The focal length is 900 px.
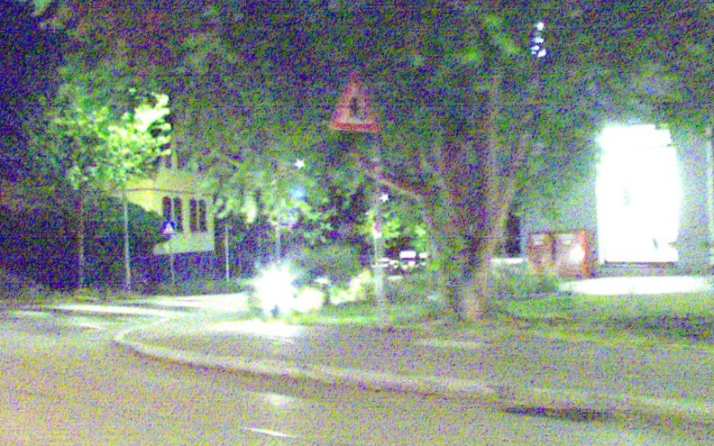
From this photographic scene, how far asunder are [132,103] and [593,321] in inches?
277

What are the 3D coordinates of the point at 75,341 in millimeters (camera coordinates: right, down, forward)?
(-4578, 1867, 14237)

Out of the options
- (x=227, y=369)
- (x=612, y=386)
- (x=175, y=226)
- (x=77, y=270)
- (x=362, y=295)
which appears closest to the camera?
(x=612, y=386)

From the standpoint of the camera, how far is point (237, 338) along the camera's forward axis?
12.0 metres

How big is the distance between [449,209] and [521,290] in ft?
16.3

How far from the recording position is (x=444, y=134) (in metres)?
11.5

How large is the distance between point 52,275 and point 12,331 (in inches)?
831

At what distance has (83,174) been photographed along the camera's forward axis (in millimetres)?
29452

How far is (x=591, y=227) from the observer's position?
23.6 metres

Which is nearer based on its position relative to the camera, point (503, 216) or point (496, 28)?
point (496, 28)

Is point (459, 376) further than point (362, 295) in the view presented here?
No

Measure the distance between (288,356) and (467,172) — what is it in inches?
150

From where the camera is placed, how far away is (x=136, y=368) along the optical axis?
10.3 metres

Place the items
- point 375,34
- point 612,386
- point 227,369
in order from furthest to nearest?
1. point 375,34
2. point 227,369
3. point 612,386

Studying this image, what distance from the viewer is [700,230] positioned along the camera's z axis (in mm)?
21823

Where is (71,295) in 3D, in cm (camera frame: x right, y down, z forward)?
(-972, 243, 2986)

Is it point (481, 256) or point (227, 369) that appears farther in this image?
point (481, 256)

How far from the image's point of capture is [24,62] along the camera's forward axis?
29505 millimetres

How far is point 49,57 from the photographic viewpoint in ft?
98.6

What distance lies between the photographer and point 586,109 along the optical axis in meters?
9.84

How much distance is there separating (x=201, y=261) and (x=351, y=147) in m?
36.0

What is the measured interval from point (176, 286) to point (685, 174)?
21537 mm

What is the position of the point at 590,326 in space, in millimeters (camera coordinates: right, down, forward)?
(2986, 1299, 11909)
